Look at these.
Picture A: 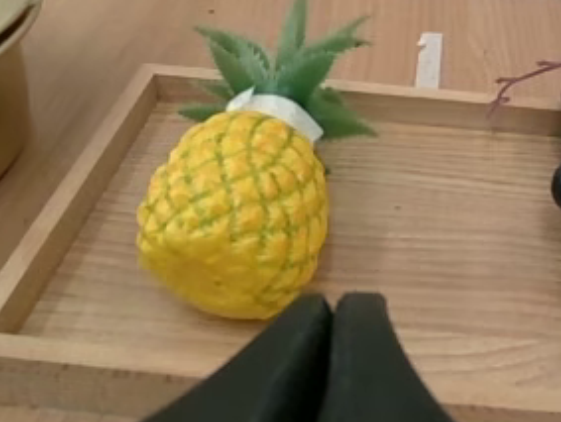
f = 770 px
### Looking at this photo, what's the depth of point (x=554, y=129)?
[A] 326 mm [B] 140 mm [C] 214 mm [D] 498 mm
[A] 326 mm

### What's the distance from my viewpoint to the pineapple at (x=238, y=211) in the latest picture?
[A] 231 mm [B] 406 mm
[A] 231 mm

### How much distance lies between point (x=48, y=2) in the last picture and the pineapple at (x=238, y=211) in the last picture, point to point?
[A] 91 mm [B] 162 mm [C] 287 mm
[C] 287 mm

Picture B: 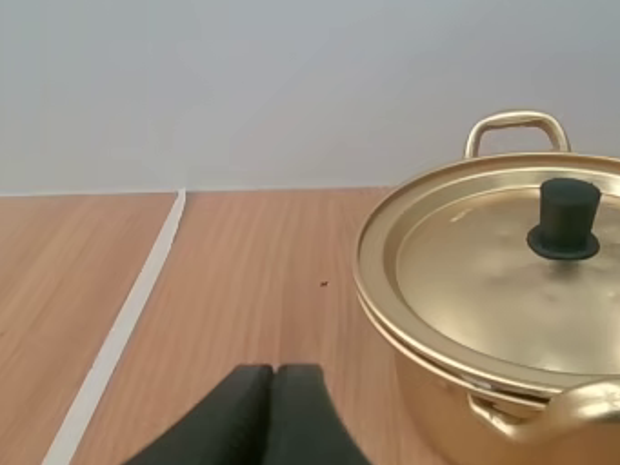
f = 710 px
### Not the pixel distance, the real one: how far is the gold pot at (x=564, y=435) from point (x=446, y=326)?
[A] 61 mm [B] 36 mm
[A] 61 mm

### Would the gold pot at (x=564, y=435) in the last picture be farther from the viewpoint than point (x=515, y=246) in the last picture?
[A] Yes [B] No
[B] No

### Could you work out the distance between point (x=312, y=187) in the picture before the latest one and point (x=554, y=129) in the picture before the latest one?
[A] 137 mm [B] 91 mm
[A] 137 mm

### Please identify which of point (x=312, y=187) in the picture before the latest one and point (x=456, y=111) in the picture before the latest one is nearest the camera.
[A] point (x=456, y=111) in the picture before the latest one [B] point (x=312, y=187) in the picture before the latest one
[B] point (x=312, y=187) in the picture before the latest one

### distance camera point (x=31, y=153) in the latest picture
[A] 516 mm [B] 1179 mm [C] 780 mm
[A] 516 mm

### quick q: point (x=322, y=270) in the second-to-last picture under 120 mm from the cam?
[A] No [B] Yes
[A] No

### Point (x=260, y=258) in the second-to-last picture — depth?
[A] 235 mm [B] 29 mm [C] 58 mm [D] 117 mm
[A] 235 mm

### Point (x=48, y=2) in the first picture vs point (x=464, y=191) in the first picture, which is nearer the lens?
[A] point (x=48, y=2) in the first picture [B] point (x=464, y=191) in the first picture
[B] point (x=464, y=191) in the first picture

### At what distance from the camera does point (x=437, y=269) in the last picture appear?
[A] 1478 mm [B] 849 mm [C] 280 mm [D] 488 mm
[C] 280 mm

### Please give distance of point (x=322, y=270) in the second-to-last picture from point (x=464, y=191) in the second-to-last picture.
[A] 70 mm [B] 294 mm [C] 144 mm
[A] 70 mm

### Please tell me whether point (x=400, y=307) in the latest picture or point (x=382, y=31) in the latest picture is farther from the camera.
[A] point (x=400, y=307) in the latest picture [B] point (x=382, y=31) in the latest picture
[B] point (x=382, y=31) in the latest picture

